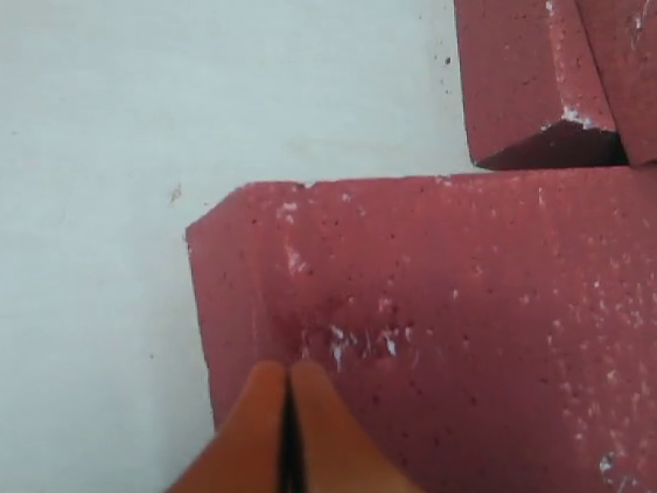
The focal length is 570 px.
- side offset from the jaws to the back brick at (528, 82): 96 mm to the right
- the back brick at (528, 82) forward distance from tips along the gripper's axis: 138 mm
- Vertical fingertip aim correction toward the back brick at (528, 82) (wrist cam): Up
